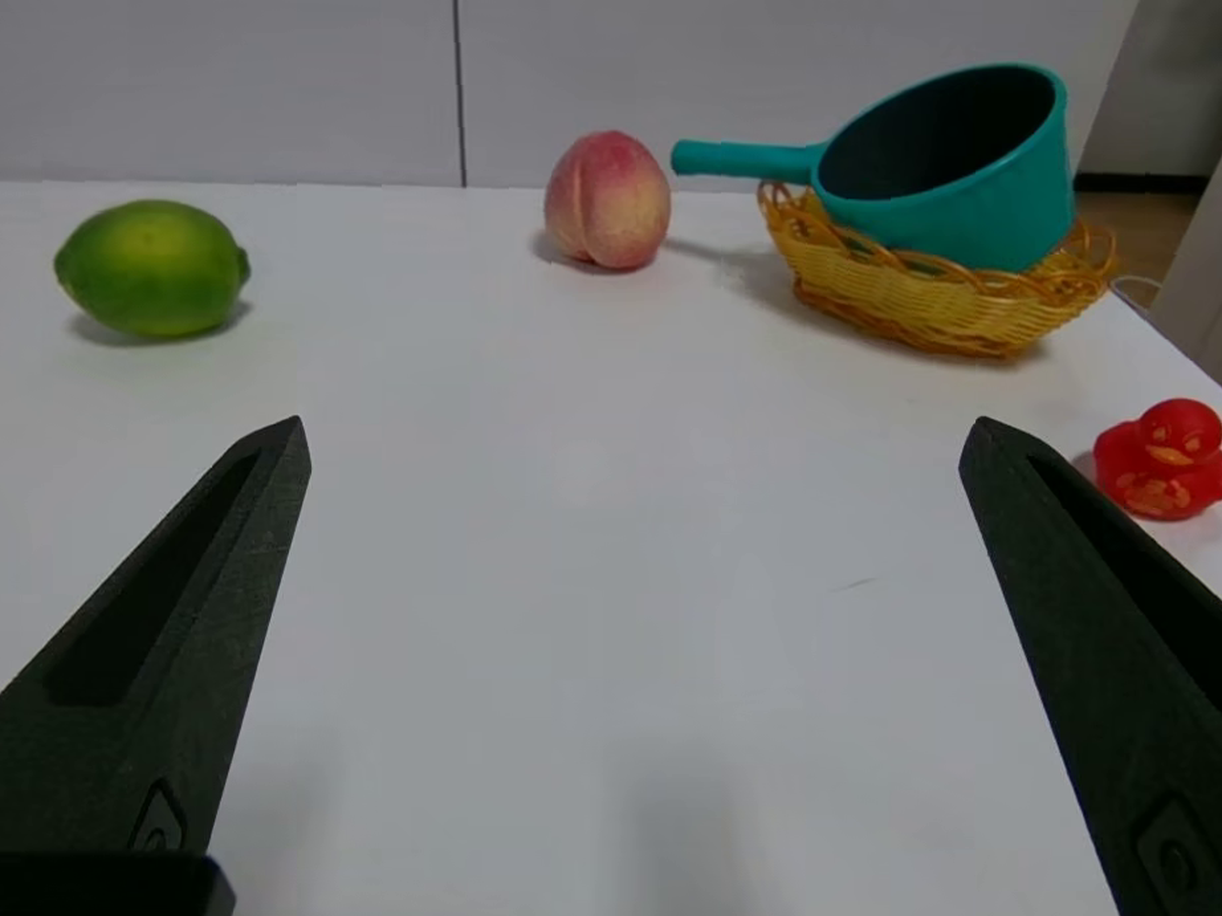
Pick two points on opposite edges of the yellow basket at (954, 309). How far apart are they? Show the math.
Actual size ≈ 14.0 cm
Edges: (786, 259), (1098, 296)
Apparent size = √((1098 − 786)² + (296 − 259)²) = 314 px
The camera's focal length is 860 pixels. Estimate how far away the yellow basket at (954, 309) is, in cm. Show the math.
Distance from the camera = focal length × actual size ÷ apparent size = 860 × 14.0 ÷ 314 = 38.3 cm
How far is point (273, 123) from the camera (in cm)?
61.4
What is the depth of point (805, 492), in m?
0.33
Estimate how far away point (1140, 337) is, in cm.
43.0
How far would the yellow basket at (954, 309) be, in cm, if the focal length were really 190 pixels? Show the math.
Distance from the camera = focal length × actual size ÷ apparent size = 190 × 14.0 ÷ 314 = 8.5 cm
